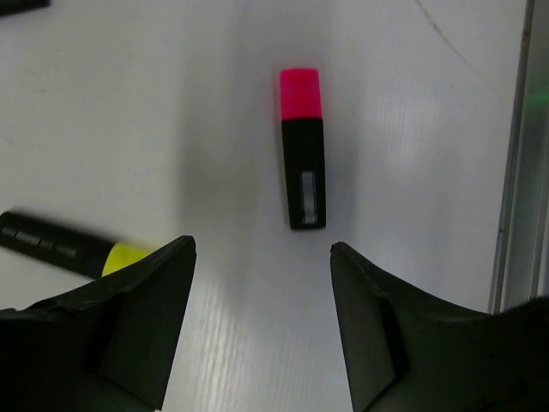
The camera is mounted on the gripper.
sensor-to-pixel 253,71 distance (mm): 225
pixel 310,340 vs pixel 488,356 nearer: pixel 488,356
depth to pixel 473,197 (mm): 239
